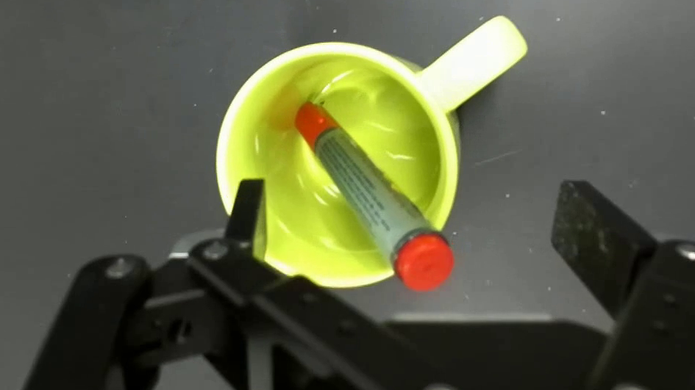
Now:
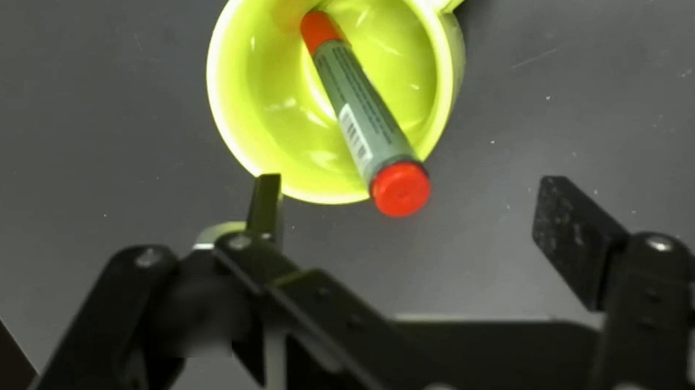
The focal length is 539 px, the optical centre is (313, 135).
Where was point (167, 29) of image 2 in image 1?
[151, 98]
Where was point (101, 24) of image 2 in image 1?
[85, 88]
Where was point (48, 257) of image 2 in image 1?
[6, 316]
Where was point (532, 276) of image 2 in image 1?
hidden
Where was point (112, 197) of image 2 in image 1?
[80, 260]
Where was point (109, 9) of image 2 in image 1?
[95, 74]
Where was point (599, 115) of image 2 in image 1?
hidden
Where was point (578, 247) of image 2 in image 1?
on the gripper
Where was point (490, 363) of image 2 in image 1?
on the gripper
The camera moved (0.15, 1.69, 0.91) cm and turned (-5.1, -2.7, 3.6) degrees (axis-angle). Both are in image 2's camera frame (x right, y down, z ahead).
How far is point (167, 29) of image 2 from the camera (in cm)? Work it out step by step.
Match in image 1: (151, 98)
Lens distortion: small
Corrected for the turn = (151, 98) rotated by (5.1, 2.7, -3.6) degrees = (173, 60)
Disparity in y = 60 - 29 = 31 px
Pixels from centre = 60 - 135 = -75 px
Depth = (focal length × move down - pixels from centre × move ahead) / disparity = (539 × 1.69 - (-75) × 0.91) / 31 = (910.91 - (-68.25)) / 31 = 979.16 / 31 = 31.6 cm
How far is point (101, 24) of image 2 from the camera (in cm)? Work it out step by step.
Match in image 1: (85, 88)
Lens distortion: small
Corrected for the turn = (85, 88) rotated by (5.1, 2.7, -3.6) degrees = (108, 54)
Disparity in y = 54 - 24 = 30 px
Pixels from centre = 54 - 135 = -81 px
Depth = (focal length × move down - pixels from centre × move ahead) / disparity = (539 × 1.69 - (-81) × 0.91) / 30 = (910.91 - (-73.71)) / 30 = 984.62 / 30 = 32.8 cm
